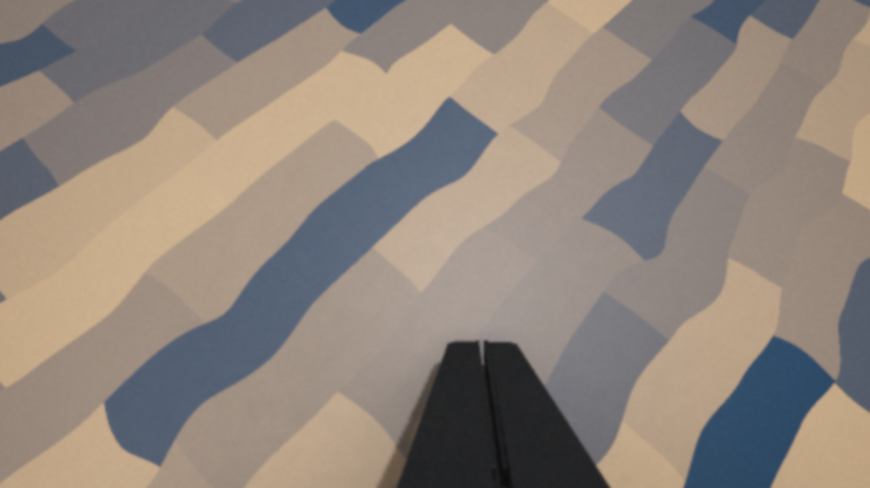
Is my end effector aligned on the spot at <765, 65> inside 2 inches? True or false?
false
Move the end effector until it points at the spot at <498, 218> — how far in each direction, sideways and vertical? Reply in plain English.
About 0.3 inches to the right and 0.8 inches up.
